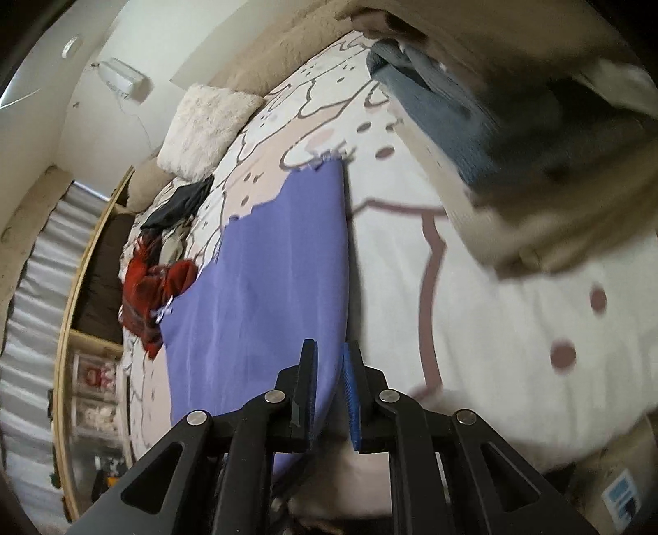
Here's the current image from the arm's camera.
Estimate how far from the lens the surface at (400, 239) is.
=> Its depth is about 0.218 m.
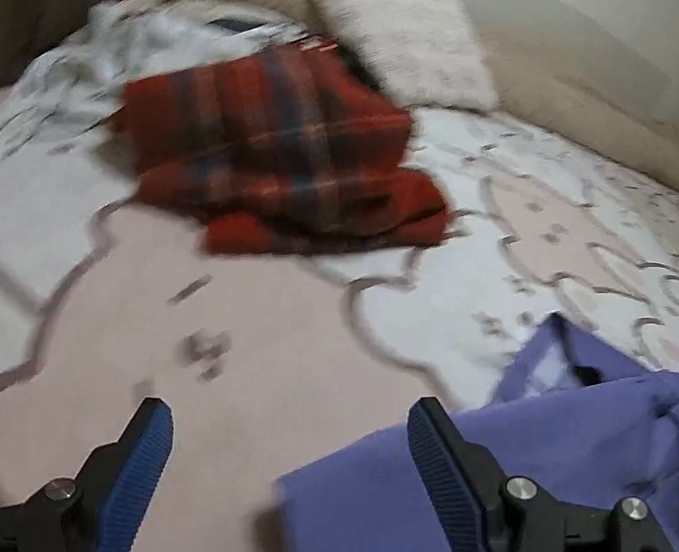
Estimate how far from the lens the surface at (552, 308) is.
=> Its depth is about 0.425 m.
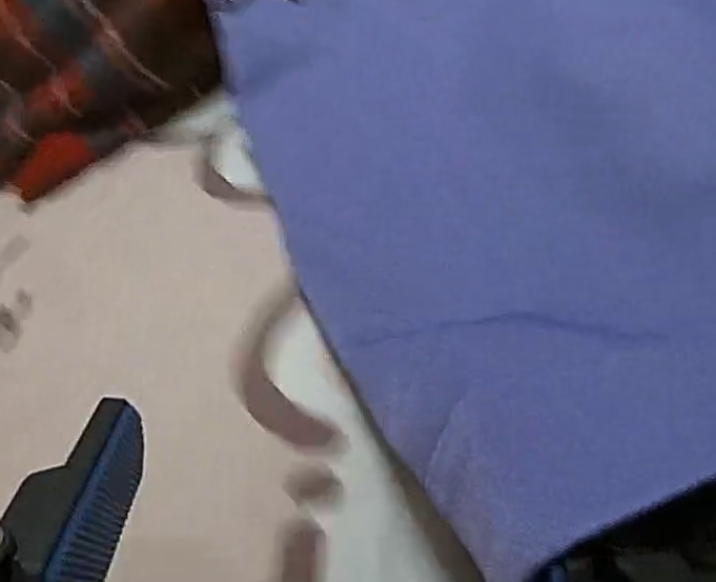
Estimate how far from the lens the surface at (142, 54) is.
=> Its depth is about 0.335 m.
